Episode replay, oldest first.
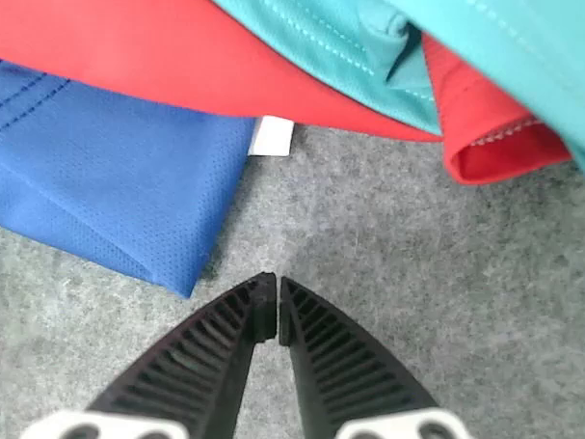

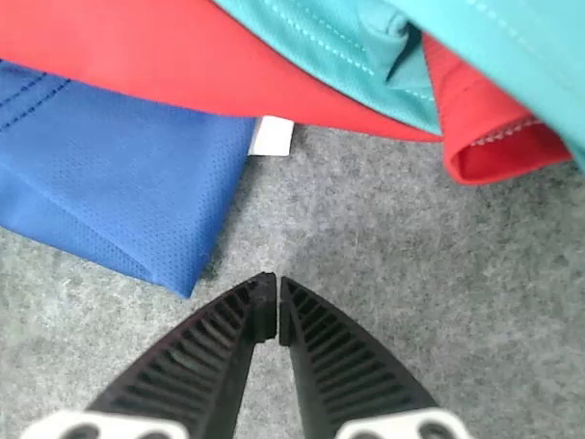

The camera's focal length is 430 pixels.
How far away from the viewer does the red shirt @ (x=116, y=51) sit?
12.1 centimeters from the camera.

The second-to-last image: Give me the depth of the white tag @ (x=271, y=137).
It's 13.6 centimeters away.

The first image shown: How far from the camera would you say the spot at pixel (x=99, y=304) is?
The depth is 15.1 centimeters.

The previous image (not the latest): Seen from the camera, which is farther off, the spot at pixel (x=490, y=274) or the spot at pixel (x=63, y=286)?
The spot at pixel (x=63, y=286).

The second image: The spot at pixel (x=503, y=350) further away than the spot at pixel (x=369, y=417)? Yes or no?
yes

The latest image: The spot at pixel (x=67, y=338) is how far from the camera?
The depth is 15.2 centimeters.

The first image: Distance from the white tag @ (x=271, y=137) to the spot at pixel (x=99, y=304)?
Roughly 8.2 centimeters in a straight line.

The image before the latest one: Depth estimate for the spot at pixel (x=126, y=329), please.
The depth is 14.8 centimeters.

